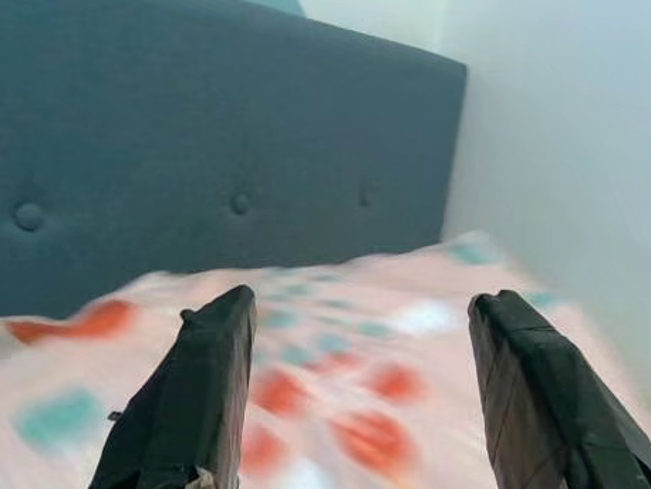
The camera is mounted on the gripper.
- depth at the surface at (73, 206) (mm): 477
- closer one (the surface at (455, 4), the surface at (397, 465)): surface at (397, 465)
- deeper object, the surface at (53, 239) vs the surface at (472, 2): surface at (472, 2)
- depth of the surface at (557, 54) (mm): 827
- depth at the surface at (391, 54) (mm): 756
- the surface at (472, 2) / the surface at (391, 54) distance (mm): 237
